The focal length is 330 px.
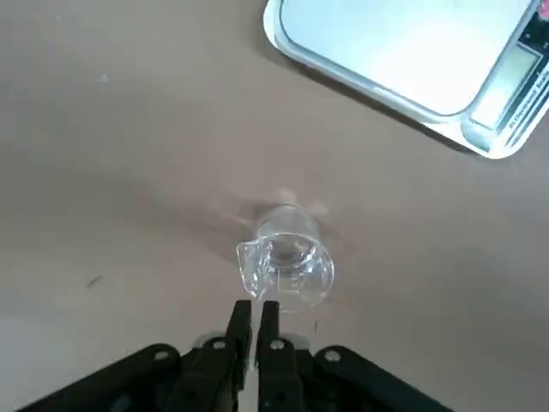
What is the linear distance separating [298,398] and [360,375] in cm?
2.5

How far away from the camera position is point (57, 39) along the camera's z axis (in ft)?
0.800

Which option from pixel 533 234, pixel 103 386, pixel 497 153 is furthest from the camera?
pixel 533 234

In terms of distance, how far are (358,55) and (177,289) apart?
0.237 metres

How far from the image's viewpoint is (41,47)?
246 millimetres

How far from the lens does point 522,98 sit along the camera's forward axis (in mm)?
228

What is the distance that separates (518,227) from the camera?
274mm

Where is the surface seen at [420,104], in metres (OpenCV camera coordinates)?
(0.095, -0.070, 0.218)

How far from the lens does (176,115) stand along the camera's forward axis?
0.257m

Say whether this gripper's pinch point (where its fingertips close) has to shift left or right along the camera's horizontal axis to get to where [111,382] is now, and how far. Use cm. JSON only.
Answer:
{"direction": "left", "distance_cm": 3.7}

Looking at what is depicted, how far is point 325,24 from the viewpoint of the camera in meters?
0.205

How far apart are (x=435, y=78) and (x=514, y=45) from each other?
5.1 centimetres

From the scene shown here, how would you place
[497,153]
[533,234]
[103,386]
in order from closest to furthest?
[103,386]
[497,153]
[533,234]

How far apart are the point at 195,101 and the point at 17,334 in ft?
0.918

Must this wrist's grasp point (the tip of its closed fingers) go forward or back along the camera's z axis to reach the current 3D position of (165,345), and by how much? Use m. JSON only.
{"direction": "back", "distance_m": 0.048}

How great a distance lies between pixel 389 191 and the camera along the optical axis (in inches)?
10.57

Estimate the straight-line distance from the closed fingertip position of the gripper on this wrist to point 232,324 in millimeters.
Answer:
33

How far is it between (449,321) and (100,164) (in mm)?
332

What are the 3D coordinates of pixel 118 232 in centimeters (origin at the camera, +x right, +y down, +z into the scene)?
(-13.5, 1.8, 28.4)

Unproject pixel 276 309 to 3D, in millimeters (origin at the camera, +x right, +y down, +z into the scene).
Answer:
(0, 41, 140)

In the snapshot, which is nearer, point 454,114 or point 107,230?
point 454,114

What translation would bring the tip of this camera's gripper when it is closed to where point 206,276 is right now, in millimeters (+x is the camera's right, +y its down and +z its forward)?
(-53, 8, 138)

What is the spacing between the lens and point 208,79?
9.80 inches

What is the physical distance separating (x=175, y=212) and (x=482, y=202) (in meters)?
0.252

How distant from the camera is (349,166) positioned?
26.4 centimetres

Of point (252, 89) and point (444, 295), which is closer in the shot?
point (252, 89)
